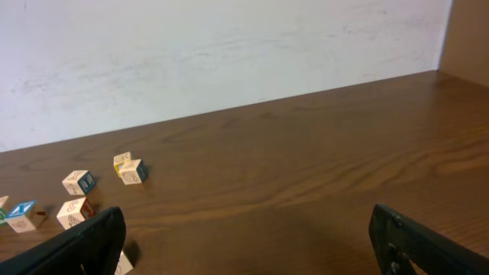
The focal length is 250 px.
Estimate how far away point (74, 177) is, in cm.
39.7
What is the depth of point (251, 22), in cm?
52.0
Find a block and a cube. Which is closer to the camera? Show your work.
Block: at (77, 210), depth ≈ 32.7 cm
Cube: at (133, 171), depth ≈ 38.9 cm
Compare the depths: 32.7 < 38.9
Answer: block
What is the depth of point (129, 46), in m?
0.52
